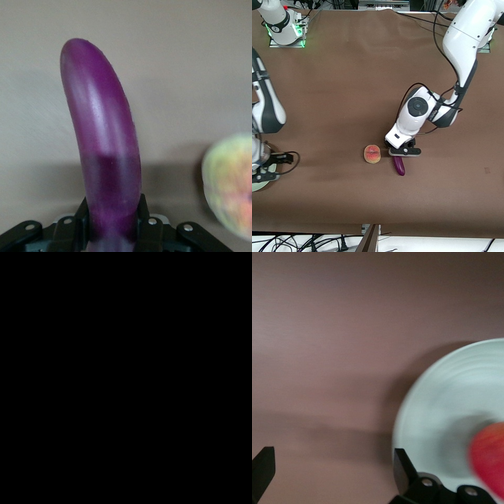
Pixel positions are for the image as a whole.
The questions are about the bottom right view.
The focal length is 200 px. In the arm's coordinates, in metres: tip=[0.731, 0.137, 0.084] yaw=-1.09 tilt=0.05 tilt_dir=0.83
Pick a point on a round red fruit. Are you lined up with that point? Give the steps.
Round red fruit: at (495, 457)
Going straight down, the gripper lands at: (340, 422)
Gap right in the picture ≈ 0.156 m
Gap up in the picture ≈ -0.024 m
Picture right, in the arm's axes = (cos(yaw), sin(yaw)) = (cos(-1.09), sin(-1.09)) = (0.462, -0.887)
Picture up, in the arm's axes = (-sin(yaw), cos(yaw)) = (0.887, 0.462)
Move = gap right · picture right + gap up · picture up = 0.156 · (0.462, -0.887) + (-0.024) · (0.887, 0.462) = (0.051, -0.149) m
Goal = tip + move = (0.731, 0.137) + (0.051, -0.149) = (0.782, -0.012) m
Distance to move = √(0.051² + (-0.149)²) = 0.157 m
Lined up (within 0.02 m)? 0.157 ≥ 0.02, so no
